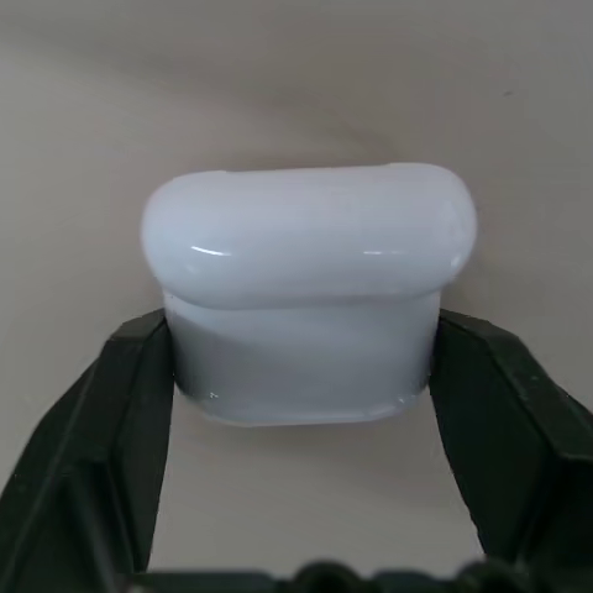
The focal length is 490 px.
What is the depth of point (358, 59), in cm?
8.4
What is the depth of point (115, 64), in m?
0.086
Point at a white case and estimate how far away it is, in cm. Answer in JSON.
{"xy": [307, 283], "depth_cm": 7.2}
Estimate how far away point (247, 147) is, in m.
0.090
